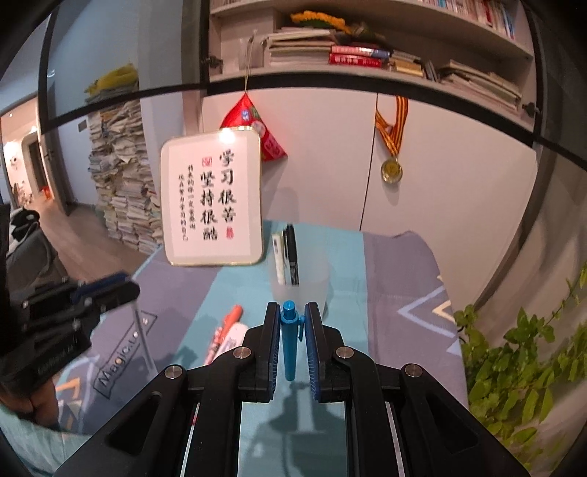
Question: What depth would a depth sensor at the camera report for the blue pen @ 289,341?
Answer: 13.3cm.

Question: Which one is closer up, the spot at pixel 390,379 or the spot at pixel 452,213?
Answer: The spot at pixel 390,379.

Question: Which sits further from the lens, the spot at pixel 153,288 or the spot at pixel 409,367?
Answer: The spot at pixel 153,288.

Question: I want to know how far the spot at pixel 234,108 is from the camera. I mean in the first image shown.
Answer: 49.5cm.

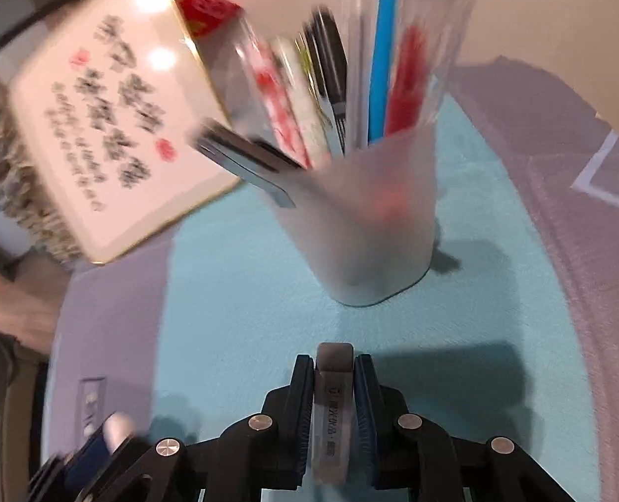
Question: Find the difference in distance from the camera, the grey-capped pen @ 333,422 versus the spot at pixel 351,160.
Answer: 3.1cm.

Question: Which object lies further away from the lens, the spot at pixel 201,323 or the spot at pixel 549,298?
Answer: The spot at pixel 201,323.

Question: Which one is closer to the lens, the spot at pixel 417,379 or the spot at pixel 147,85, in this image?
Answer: The spot at pixel 417,379.

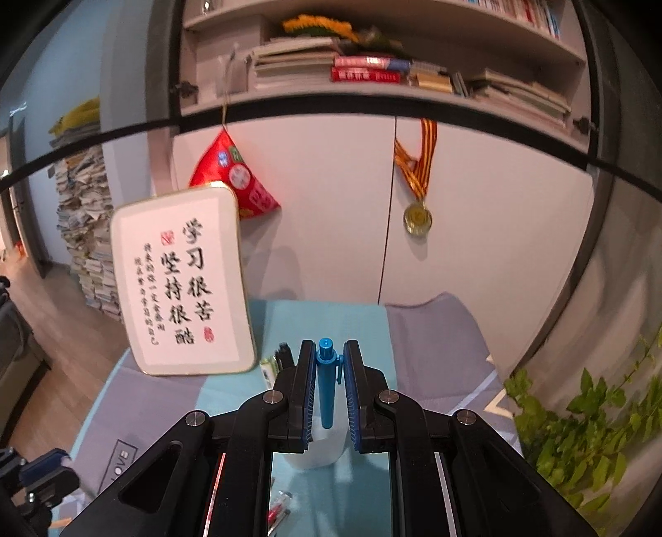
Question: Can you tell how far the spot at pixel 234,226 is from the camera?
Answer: 28.1cm.

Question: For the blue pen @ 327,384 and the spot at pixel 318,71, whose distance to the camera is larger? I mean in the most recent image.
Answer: The spot at pixel 318,71.

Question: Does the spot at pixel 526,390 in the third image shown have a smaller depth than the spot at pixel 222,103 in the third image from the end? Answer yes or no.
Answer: Yes.

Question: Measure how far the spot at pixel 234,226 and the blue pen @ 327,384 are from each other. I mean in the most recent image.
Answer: 22.3cm.

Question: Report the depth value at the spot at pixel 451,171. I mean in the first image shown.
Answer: 46.1cm.

